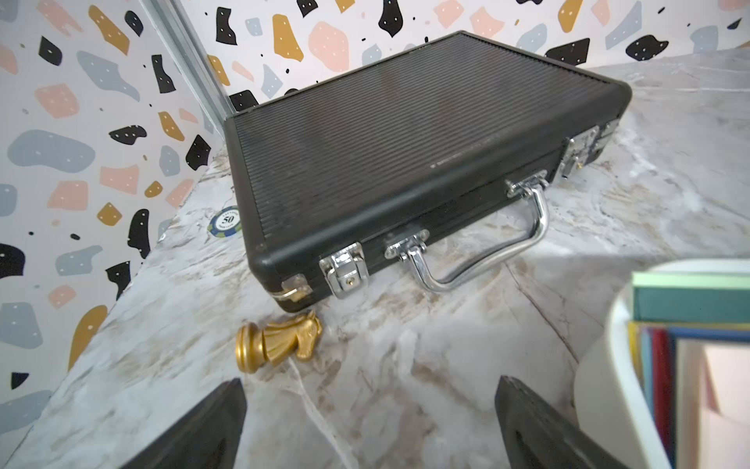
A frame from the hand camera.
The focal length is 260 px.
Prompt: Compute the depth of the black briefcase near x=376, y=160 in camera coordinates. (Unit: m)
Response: 0.184 m

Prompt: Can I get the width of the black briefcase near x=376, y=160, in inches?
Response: 11.3 in

